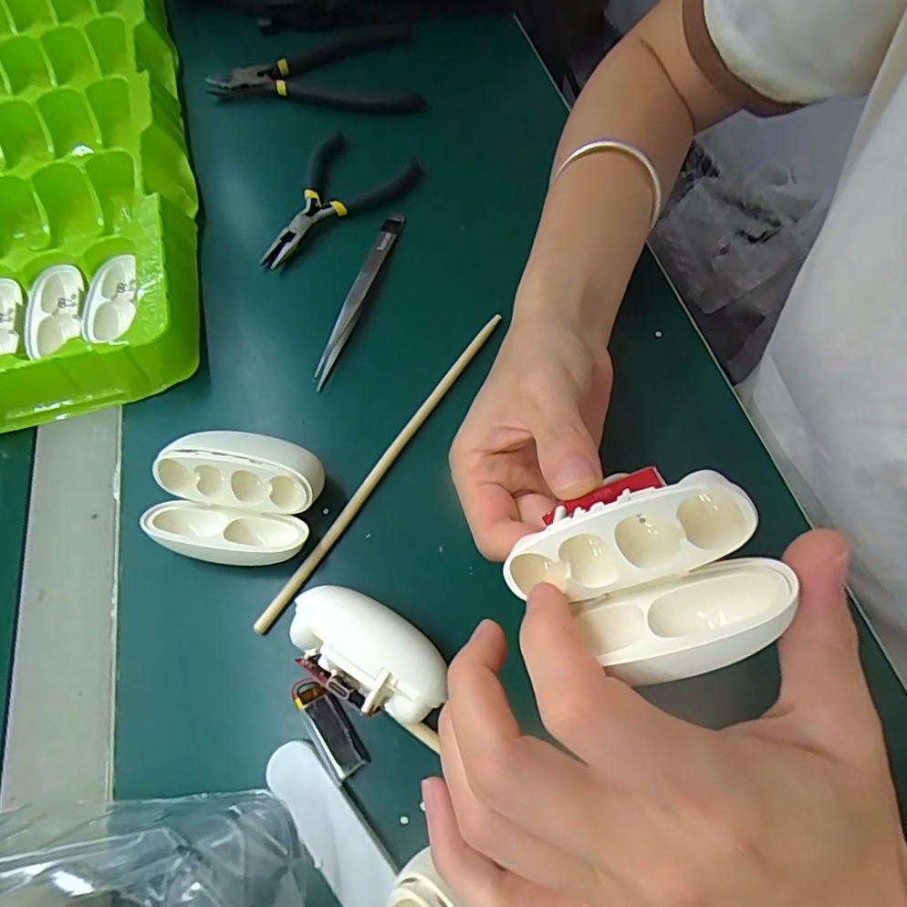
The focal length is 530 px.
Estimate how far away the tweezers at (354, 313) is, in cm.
29.2
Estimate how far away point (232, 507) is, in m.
0.210
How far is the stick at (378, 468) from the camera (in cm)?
25.0
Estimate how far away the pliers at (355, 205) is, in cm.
32.7
